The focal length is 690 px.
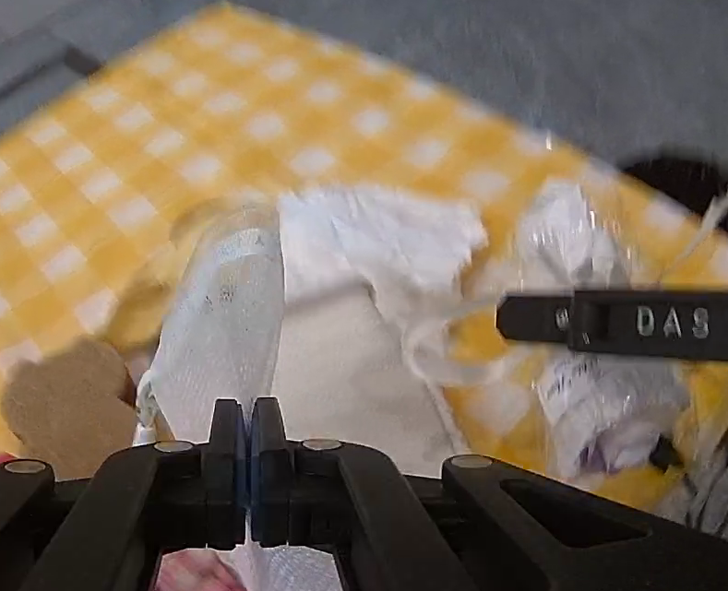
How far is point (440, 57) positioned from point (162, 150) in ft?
2.98

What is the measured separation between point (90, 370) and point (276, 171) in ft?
0.68

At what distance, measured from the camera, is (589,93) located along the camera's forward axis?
3.902ft

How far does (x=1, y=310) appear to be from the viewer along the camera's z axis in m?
0.42

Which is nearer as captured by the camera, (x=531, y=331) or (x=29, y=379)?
(x=531, y=331)

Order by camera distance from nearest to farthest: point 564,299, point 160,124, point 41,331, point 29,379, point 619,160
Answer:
point 564,299
point 29,379
point 41,331
point 160,124
point 619,160

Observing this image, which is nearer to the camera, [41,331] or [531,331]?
[531,331]

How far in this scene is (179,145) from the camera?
20.35 inches

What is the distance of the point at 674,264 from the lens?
0.41 metres

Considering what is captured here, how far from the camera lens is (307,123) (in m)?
0.52

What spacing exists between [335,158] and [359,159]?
0.02m

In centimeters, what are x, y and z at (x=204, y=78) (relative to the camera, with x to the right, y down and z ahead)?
(-13.7, -19.0, 57.3)

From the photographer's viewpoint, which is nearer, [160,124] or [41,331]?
[41,331]

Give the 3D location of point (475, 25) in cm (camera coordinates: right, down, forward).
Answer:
(24.7, -55.6, 135.7)

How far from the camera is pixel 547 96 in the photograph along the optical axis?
1194mm

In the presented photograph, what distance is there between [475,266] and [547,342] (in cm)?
20.9

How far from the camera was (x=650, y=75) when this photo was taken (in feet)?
3.99

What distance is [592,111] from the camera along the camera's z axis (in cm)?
115.6

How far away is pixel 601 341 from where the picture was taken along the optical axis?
18.4cm

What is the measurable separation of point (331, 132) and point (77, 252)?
207 millimetres

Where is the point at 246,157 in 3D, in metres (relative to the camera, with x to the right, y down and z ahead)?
(-0.085, -0.102, 0.498)

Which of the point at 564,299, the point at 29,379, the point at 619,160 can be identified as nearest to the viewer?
the point at 564,299

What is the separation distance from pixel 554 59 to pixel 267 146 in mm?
946
